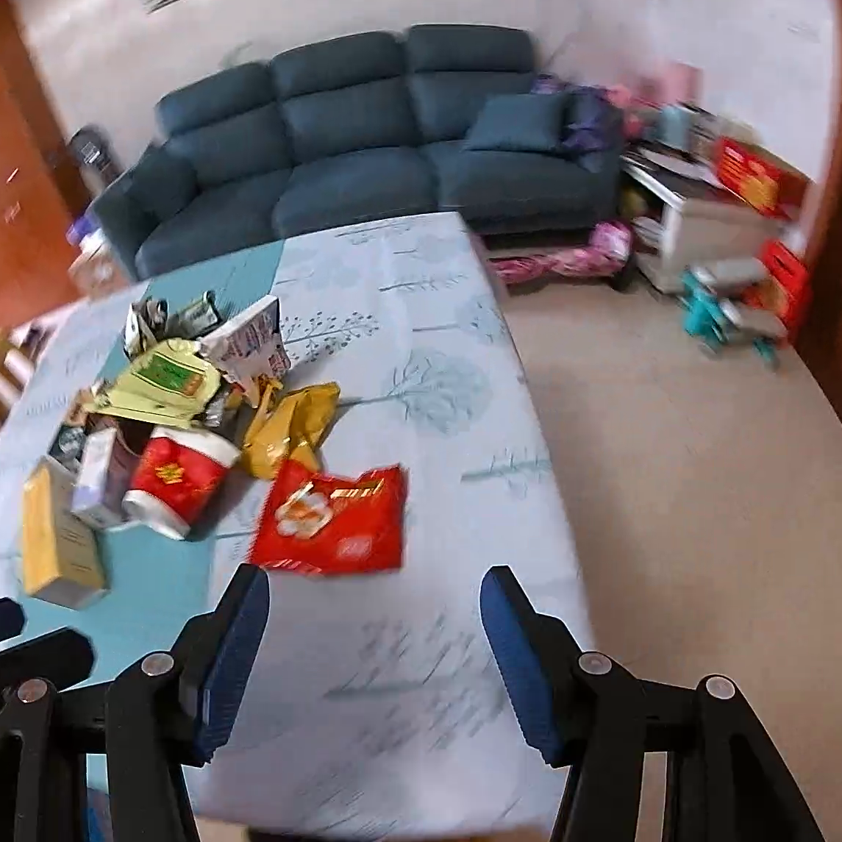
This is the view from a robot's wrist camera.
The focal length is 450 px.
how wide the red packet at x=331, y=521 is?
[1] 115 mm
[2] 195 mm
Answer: [1]
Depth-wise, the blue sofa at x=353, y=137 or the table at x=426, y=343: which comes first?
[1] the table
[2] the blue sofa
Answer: [1]
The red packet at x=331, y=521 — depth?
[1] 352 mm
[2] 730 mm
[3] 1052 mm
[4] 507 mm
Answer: [1]
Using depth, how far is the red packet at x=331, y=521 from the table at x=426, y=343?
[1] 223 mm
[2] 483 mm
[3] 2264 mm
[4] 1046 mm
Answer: [1]
